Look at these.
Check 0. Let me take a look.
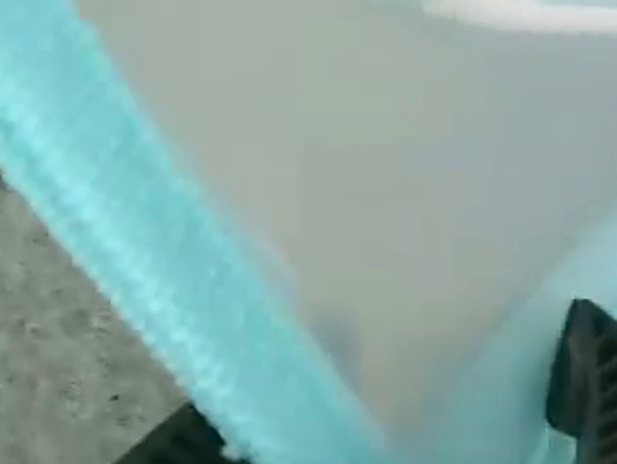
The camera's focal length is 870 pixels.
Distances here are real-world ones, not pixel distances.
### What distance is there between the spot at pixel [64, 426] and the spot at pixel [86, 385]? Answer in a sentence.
The straight-line distance between the spot at pixel [64, 426] and the spot at pixel [86, 385] is 10 millimetres.

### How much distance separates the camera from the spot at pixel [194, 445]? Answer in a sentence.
In camera coordinates, the spot at pixel [194, 445] has a depth of 100 millimetres.

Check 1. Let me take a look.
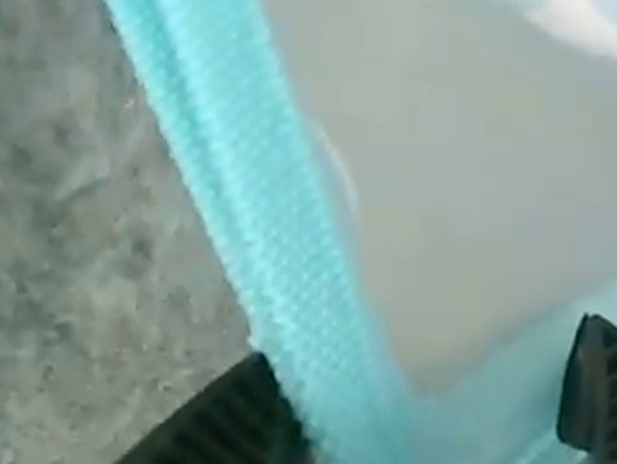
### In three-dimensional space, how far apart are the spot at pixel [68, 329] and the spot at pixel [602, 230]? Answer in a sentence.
The Euclidean distance from the spot at pixel [68, 329] to the spot at pixel [602, 230] measures 115 millimetres.

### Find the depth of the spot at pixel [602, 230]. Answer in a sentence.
From where the picture was taken, the spot at pixel [602, 230] is about 163 millimetres away.

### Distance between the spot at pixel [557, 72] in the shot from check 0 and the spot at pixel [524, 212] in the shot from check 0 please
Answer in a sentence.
The spot at pixel [557, 72] in the shot from check 0 and the spot at pixel [524, 212] in the shot from check 0 are 28 millimetres apart.

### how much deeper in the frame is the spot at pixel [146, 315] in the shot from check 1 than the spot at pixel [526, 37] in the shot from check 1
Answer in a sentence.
Compared with the spot at pixel [526, 37] in the shot from check 1, the spot at pixel [146, 315] in the shot from check 1 is farther from the lens by 36 millimetres.

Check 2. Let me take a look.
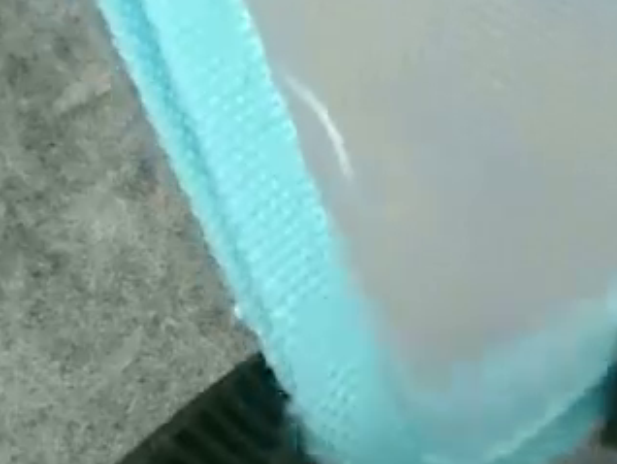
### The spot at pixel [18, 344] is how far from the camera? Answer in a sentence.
The distance between the lens and the spot at pixel [18, 344] is 180 millimetres.

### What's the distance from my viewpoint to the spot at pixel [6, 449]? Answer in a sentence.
The z-distance from the camera to the spot at pixel [6, 449] is 180 millimetres.

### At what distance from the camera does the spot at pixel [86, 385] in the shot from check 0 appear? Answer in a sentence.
The distance between the lens and the spot at pixel [86, 385] in the shot from check 0 is 190 millimetres.

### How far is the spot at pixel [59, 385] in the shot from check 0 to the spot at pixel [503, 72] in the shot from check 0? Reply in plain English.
Straight-line distance, the spot at pixel [59, 385] in the shot from check 0 to the spot at pixel [503, 72] in the shot from check 0: 110 millimetres.

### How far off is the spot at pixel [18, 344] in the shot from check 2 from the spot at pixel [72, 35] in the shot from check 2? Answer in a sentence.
Taking depth into account, the spot at pixel [72, 35] in the shot from check 2 and the spot at pixel [18, 344] in the shot from check 2 are 61 millimetres apart.

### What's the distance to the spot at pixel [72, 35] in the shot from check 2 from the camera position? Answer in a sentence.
The estimated depth of the spot at pixel [72, 35] in the shot from check 2 from the camera is 179 millimetres.

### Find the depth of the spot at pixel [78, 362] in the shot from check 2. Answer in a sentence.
The picture puts the spot at pixel [78, 362] in the shot from check 2 at a depth of 180 millimetres.

